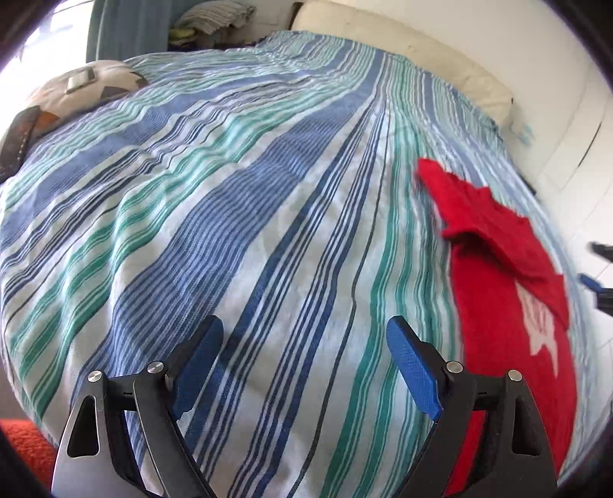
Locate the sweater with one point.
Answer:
(509,306)

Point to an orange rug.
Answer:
(23, 448)

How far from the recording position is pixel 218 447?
0.250 ft

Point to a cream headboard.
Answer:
[402,50]

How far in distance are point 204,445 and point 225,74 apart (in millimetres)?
630

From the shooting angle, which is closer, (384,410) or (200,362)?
(200,362)

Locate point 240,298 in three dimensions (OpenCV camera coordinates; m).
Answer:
(-0.034, 0.025, 0.126)

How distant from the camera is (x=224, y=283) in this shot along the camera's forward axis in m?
0.13

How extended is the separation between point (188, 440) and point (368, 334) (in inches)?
4.56

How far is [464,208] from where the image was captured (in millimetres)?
222

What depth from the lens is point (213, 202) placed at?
0.16 m

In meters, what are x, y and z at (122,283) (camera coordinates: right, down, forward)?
(-0.108, 0.018, 0.111)

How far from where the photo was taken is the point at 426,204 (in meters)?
0.24

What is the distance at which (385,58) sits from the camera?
1.00 m

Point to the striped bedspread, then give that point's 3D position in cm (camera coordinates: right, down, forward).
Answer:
(267,229), at (-2.3, -1.6, 16.0)

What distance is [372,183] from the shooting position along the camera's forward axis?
23.5cm

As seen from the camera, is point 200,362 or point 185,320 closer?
point 200,362

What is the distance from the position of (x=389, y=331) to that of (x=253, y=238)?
10.1 centimetres

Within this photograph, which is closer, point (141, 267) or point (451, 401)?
point (451, 401)

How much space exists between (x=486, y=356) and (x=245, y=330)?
18.2 cm

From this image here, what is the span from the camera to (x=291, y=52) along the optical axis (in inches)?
38.83

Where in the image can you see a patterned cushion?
[77,91]
